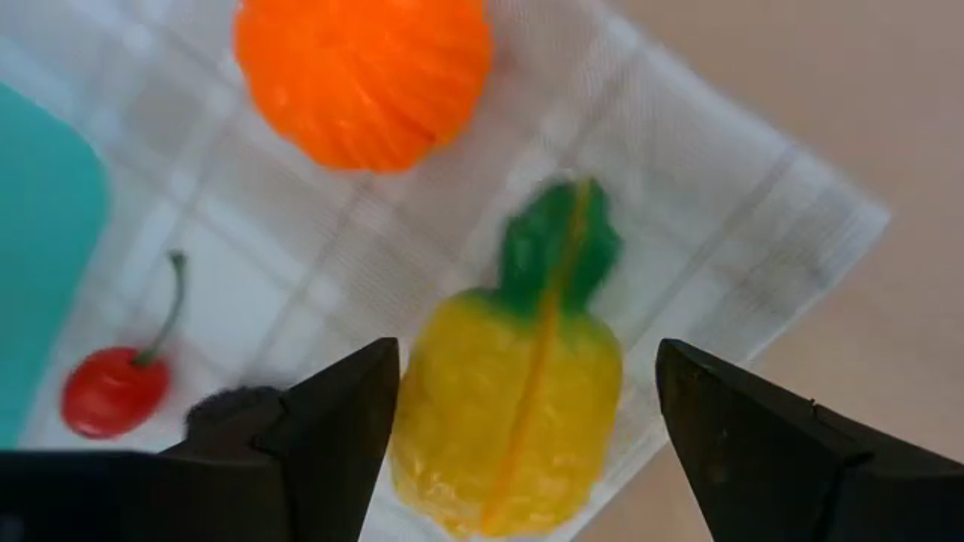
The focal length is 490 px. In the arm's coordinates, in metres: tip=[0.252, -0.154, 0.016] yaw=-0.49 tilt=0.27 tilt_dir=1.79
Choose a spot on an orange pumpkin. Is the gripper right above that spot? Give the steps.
Orange pumpkin: pixel (362, 76)
Where the gripper would land: (531, 361)
Gap right in the image ≈ -0.030 m
Gap up in the image ≈ 0.058 m
Image right, in the arm's axes = (cos(yaw), sin(yaw)) = (cos(-0.49), sin(-0.49)) = (0.882, -0.471)
Image up, in the arm's axes = (-sin(yaw), cos(yaw)) = (0.471, 0.882)
Move = gap right × image right + gap up × image up = -0.030 × (0.882, -0.471) + 0.058 × (0.471, 0.882) = (0.001, 0.065) m
Target = tip + move = (0.252, -0.154) + (0.001, 0.065) = (0.253, -0.089) m
Length of the move = √(0.001² + 0.065²) = 0.065 m
Lined up (within 0.02 m)? 0.065 ≥ 0.02, so no
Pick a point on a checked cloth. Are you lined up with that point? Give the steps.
Checked cloth: pixel (708, 196)
Where the gripper would land: (531, 361)
Gap right in the image ≈ 0.039 m
Gap up in the image ≈ 0.037 m
Image right, in the arm's axes = (cos(yaw), sin(yaw)) = (cos(-0.49), sin(-0.49)) = (0.882, -0.471)
Image up, in the arm's axes = (-sin(yaw), cos(yaw)) = (0.471, 0.882)
Move = gap right × image right + gap up × image up = 0.039 × (0.882, -0.471) + 0.037 × (0.471, 0.882) = (0.052, 0.014) m
Target = tip + move = (0.252, -0.154) + (0.052, 0.014) = (0.304, -0.140) m
Length of the move = √(0.052² + 0.014²) = 0.054 m
Lined up (within 0.02 m)? 0.054 ≥ 0.02, so no
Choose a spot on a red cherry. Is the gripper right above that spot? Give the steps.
Red cherry: pixel (110, 387)
Where the gripper would land: (531, 361)
Gap right in the image ≈ -0.115 m
Gap up in the image ≈ -0.015 m
Image right, in the arm's axes = (cos(yaw), sin(yaw)) = (cos(-0.49), sin(-0.49)) = (0.882, -0.471)
Image up, in the arm's axes = (-sin(yaw), cos(yaw)) = (0.471, 0.882)
Move = gap right × image right + gap up × image up = -0.115 × (0.882, -0.471) + (-0.015) × (0.471, 0.882) = (-0.108, 0.041) m
Target = tip + move = (0.252, -0.154) + (-0.108, 0.041) = (0.144, -0.113) m
Length of the move = √((-0.108)² + 0.041²) = 0.116 m
Lined up (within 0.02 m)? 0.116 ≥ 0.02, so no
